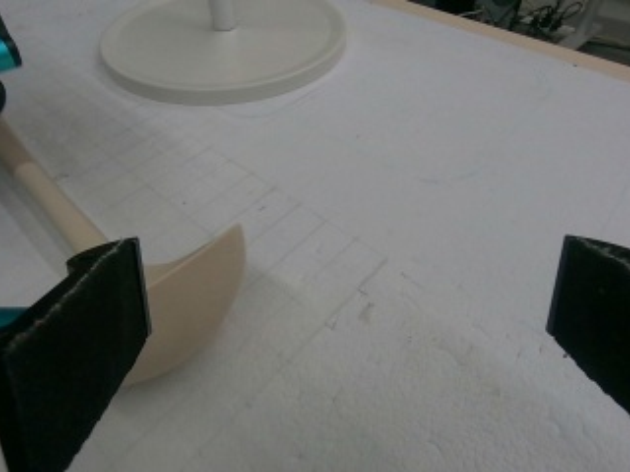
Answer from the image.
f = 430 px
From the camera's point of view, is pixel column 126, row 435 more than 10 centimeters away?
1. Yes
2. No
1
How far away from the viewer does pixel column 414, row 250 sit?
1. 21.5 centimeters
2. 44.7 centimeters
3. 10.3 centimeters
1
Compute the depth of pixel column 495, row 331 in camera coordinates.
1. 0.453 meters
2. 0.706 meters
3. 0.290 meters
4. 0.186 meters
4
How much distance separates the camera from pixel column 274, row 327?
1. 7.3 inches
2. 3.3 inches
1
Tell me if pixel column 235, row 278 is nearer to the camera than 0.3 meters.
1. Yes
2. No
1
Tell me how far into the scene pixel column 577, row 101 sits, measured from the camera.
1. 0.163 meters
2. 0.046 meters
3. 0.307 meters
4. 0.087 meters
3
